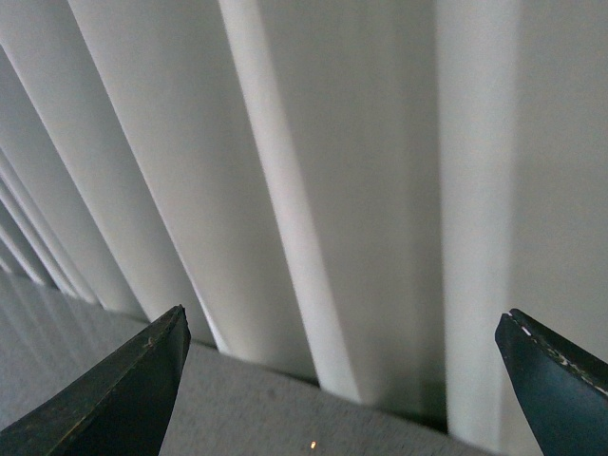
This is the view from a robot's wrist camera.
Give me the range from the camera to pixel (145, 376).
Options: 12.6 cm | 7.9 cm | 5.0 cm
7.9 cm
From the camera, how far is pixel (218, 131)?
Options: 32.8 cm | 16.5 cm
32.8 cm
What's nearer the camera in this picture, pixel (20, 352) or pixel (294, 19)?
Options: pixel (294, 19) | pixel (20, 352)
pixel (294, 19)
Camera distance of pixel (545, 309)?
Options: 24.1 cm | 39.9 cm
24.1 cm
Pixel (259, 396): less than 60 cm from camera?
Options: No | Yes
Yes
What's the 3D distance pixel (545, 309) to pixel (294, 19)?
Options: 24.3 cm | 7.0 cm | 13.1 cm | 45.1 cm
24.3 cm
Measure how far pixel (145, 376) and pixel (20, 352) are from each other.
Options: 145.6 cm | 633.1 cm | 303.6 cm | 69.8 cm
69.8 cm
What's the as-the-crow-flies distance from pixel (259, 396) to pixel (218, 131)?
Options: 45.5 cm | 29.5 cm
29.5 cm
